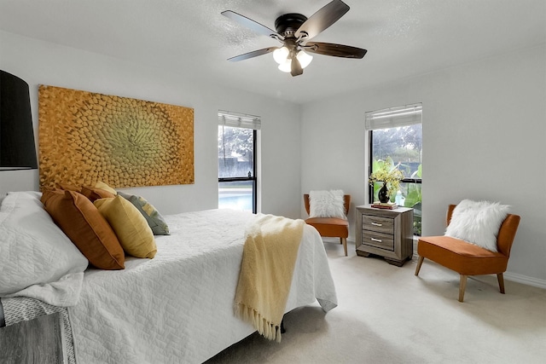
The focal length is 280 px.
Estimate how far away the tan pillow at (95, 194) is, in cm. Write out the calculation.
Opposite edges: (81, 188), (113, 196)
Actual span ≈ 23.7 cm
Apparent span = √((113 − 81)² + (196 − 188)²) = 33 px
Depth = focal length × actual span ÷ apparent span = 280 × 23.7 ÷ 33 = 201.1 cm
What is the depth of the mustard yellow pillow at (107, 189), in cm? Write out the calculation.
Opposite edges: (95, 183), (117, 193)
Actual span ≈ 21.6 cm
Apparent span = √((117 − 95)² + (193 − 183)²) = 24 px
Depth = focal length × actual span ÷ apparent span = 280 × 21.6 ÷ 24 = 252.0 cm
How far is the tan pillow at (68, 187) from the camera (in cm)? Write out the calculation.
Opposite edges: (55, 185), (81, 189)
Actual span ≈ 23.9 cm
Apparent span = √((81 − 55)² + (189 − 185)²) = 26 px
Depth = focal length × actual span ÷ apparent span = 280 × 23.9 ÷ 26 = 257.4 cm
